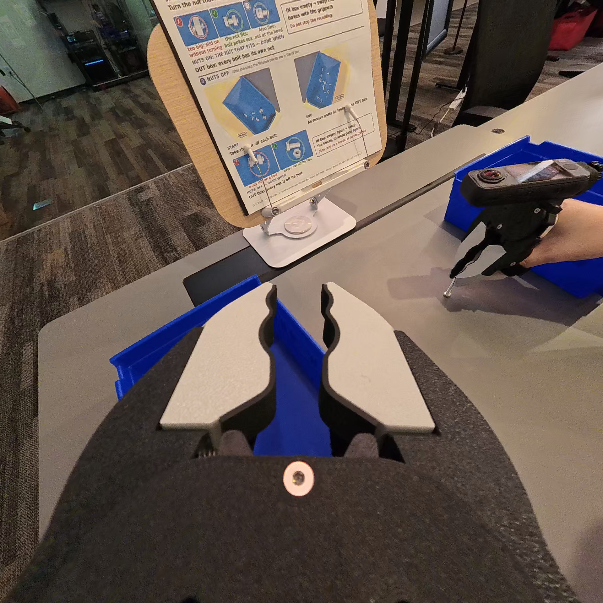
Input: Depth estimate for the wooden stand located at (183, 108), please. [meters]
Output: about 0.304 m
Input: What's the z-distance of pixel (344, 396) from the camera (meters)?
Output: about 0.070 m
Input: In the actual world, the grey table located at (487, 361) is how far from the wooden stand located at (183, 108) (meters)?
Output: about 0.520 m
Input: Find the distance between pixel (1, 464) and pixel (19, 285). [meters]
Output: about 1.199 m
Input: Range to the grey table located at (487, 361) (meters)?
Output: about 0.363 m
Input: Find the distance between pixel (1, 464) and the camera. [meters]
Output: about 1.048 m
